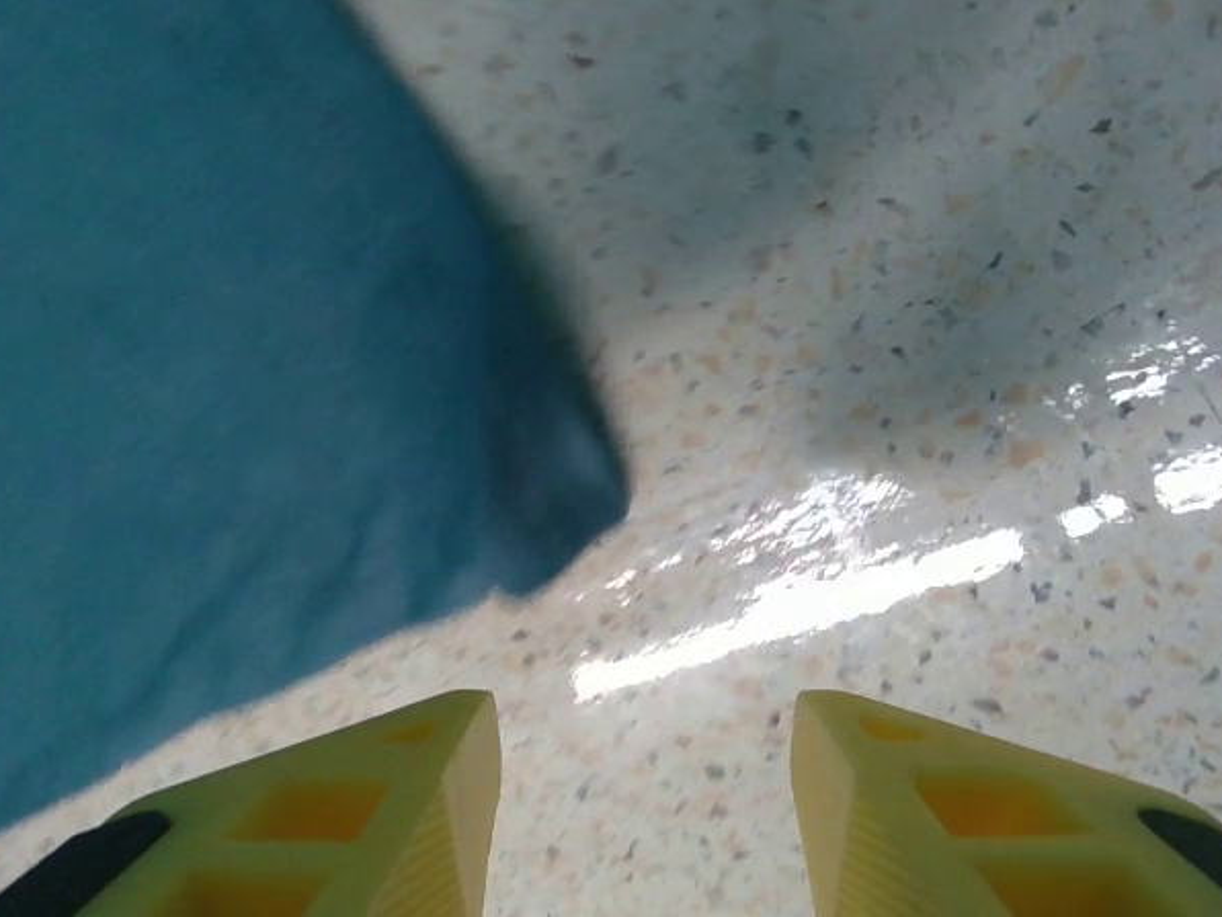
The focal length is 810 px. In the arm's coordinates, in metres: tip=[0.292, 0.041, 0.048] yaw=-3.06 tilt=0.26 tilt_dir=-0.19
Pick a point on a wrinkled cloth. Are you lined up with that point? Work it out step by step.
Wrinkled cloth: at (286, 419)
Going straight down, the gripper lands at: (705, 554)
Gap right in the image ≈ -0.073 m
Gap up in the image ≈ 0.018 m
Image right, in the arm's axes = (cos(yaw), sin(yaw)) = (cos(-3.06), sin(-3.06)) = (-0.997, -0.082)
Image up, in the arm's axes = (-sin(yaw), cos(yaw)) = (0.082, -0.997)
Move = gap right × image right + gap up × image up = -0.073 × (-0.997, -0.082) + 0.018 × (0.082, -0.997) = (0.074, -0.012) m
Target = tip + move = (0.292, 0.041) + (0.074, -0.012) = (0.366, 0.029) m
Length of the move = √(0.074² + (-0.012)²) = 0.075 m
Lined up (within 0.02 m)? 0.075 ≥ 0.02, so no
